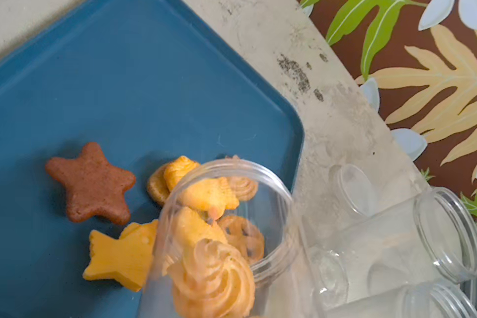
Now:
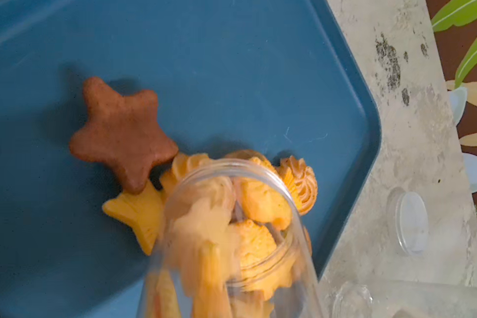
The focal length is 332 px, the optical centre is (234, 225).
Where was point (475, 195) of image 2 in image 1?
[417, 161]
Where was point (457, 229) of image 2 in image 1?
[406, 188]
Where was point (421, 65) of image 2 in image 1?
[325, 69]
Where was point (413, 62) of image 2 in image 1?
[316, 69]
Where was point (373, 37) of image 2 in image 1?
[274, 58]
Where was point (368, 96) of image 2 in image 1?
[281, 99]
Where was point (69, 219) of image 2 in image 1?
[50, 233]
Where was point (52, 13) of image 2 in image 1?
[6, 92]
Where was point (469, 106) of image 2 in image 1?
[382, 91]
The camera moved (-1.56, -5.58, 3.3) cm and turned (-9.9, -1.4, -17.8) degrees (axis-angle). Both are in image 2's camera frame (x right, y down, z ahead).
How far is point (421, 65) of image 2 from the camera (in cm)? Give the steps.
Same point in image 1: (325, 69)
Lens distortion: small, but non-square pixels can throw off triangulation
Depth by eye ≈ 41.9 cm
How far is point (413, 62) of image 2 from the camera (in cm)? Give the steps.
Same point in image 1: (316, 69)
Lens distortion: small, but non-square pixels can throw off triangulation
Depth by eye ≈ 40.4 cm
